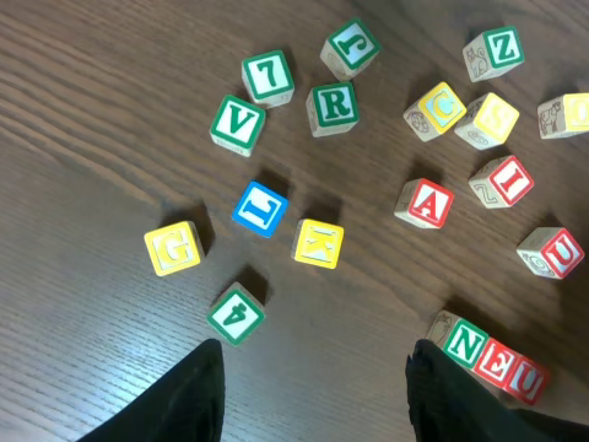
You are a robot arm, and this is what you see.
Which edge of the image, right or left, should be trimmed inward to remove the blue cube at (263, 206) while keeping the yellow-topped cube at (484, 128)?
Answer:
Left
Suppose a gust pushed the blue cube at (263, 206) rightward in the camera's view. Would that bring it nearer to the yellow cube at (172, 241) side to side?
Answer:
No
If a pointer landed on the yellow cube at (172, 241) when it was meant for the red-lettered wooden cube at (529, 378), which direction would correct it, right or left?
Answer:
Right
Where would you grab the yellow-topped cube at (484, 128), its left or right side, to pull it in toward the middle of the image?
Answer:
Left
